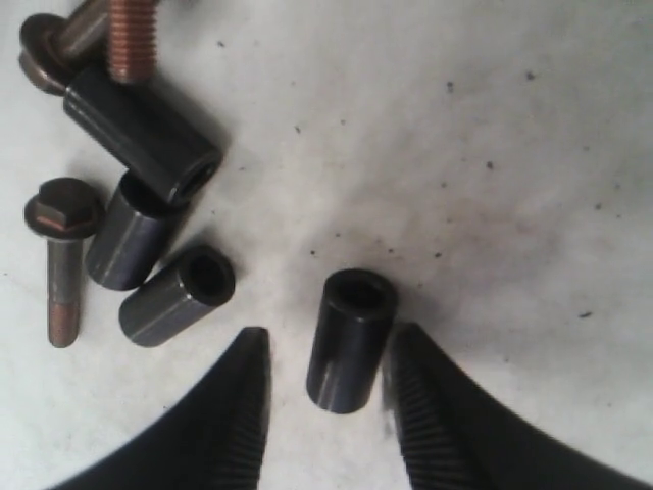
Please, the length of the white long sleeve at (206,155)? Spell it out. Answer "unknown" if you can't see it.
unknown
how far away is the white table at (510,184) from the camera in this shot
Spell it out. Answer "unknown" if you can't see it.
ten centimetres
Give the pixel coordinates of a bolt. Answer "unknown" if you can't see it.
(61,256)
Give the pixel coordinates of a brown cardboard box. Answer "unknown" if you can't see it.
unknown
